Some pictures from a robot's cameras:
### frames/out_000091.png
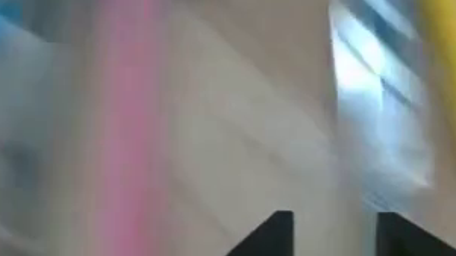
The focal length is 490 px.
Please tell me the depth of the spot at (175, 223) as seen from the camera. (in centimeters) Approx. 15.9 centimetres.
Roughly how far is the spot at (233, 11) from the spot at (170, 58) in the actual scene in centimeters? Approx. 2.7 centimetres.
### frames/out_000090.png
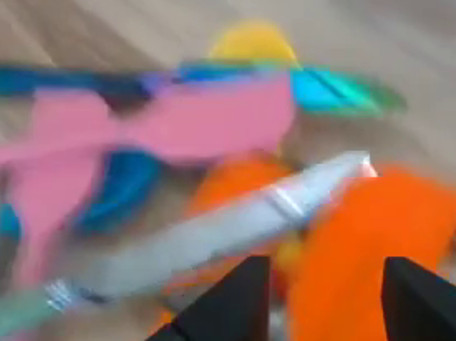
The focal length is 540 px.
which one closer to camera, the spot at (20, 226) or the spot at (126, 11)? The spot at (20, 226).
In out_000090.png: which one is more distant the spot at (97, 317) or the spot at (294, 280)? The spot at (97, 317).
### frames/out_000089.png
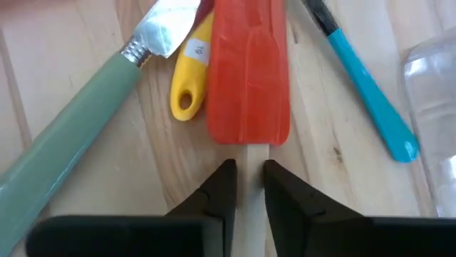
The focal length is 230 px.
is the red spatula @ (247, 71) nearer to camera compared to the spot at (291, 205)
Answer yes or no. No.
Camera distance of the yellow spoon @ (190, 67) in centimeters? Approx. 10.3 centimetres.
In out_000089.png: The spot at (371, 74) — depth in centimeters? Approx. 14.0 centimetres.
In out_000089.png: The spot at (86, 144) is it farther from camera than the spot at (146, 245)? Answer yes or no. Yes.
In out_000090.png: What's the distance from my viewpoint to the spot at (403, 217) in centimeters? Approx. 15.8 centimetres.
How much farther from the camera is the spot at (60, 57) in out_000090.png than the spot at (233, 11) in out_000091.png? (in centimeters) 12.4 centimetres.
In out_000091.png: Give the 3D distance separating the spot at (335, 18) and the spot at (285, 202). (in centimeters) Approx. 6.6 centimetres.
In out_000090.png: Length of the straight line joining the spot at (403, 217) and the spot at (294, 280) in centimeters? Approx. 3.8 centimetres.
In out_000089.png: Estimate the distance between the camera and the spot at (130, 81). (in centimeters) Approx. 10.1 centimetres.
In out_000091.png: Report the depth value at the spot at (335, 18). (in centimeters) Approx. 17.0 centimetres.
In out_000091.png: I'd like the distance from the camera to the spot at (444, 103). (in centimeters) Approx. 16.0 centimetres.
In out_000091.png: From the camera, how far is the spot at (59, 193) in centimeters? Approx. 16.4 centimetres.
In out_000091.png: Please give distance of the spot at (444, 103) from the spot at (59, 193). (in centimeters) Approx. 12.9 centimetres.
